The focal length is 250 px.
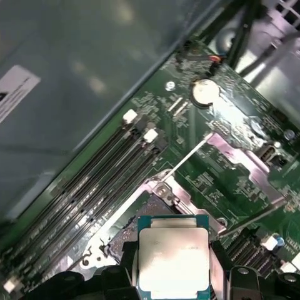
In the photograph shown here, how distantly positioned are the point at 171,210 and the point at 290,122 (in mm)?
116

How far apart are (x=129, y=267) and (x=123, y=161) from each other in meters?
0.088

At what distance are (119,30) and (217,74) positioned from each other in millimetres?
105

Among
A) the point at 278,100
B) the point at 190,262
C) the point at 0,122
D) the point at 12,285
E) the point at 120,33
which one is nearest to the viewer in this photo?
the point at 0,122

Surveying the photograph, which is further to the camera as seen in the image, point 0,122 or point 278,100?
point 278,100

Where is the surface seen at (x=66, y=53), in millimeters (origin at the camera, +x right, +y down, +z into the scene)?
(-32, -37, 97)

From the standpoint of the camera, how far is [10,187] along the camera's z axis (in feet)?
0.499

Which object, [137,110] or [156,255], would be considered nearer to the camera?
[156,255]

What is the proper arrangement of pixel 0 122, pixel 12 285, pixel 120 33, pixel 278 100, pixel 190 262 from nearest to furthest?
pixel 0 122
pixel 120 33
pixel 190 262
pixel 12 285
pixel 278 100

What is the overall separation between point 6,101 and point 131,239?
0.135 metres

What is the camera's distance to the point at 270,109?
0.631 feet

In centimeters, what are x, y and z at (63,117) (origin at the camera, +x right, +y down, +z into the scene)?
(-4.7, -1.8, 13.7)

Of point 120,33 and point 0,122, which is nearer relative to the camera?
point 0,122

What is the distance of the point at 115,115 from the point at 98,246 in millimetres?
102

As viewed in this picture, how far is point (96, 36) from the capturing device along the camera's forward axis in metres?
0.105

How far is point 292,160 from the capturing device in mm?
190

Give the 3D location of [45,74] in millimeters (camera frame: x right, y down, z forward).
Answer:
(-40, -29, 96)

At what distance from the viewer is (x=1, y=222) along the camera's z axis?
0.191 metres

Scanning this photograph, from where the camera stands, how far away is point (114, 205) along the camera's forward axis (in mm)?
193

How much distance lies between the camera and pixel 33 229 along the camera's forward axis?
0.641 feet

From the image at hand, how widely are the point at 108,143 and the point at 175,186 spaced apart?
6.1 centimetres

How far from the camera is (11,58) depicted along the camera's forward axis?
0.077m

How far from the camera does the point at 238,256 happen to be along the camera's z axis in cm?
18.4
